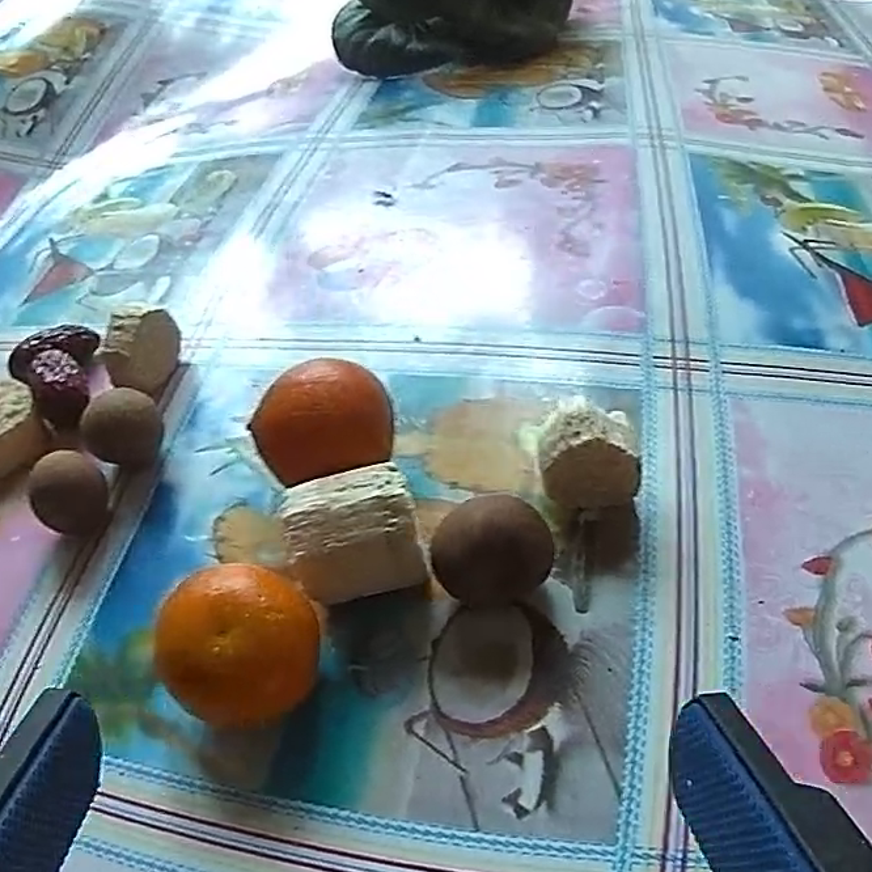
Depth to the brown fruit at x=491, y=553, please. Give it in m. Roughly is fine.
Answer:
Approximately 0.16 metres.
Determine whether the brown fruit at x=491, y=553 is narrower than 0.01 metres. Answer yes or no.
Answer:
no
